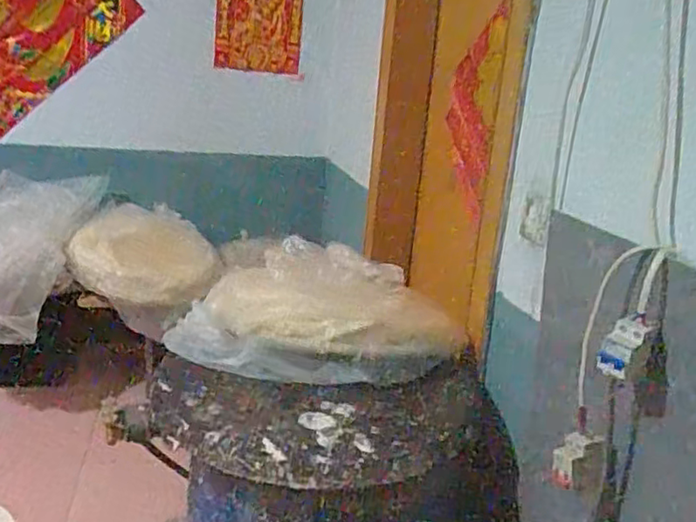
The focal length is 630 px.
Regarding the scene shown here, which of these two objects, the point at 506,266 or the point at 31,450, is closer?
the point at 506,266

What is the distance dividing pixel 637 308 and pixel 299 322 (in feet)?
2.188

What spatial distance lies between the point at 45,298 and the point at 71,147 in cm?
68.3

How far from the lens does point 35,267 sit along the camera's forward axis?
2.293 metres

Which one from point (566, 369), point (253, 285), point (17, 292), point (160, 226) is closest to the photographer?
point (566, 369)

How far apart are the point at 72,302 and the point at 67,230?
0.951ft

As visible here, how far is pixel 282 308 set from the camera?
132.7 centimetres

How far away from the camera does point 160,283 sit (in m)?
2.306

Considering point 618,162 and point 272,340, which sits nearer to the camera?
point 618,162

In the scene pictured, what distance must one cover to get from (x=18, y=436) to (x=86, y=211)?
3.002 feet

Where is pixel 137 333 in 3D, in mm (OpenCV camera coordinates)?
(-805, 279, 2354)

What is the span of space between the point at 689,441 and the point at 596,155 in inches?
19.50

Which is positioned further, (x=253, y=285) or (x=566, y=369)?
(x=253, y=285)

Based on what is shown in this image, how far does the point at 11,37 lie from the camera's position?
2.347 m

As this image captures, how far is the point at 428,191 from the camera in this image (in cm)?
148.7

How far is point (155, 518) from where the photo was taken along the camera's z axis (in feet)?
7.868

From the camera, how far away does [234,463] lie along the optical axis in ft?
3.345

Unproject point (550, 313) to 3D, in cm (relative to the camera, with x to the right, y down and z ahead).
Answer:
(36.9, 9.6, 118.7)

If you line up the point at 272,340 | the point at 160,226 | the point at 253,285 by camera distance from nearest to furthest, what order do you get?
the point at 272,340 < the point at 253,285 < the point at 160,226

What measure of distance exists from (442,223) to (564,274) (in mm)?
377

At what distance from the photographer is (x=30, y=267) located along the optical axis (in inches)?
90.21

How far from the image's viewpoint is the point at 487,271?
54.88 inches

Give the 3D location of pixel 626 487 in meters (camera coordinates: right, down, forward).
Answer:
(0.377, 0.308, 0.901)
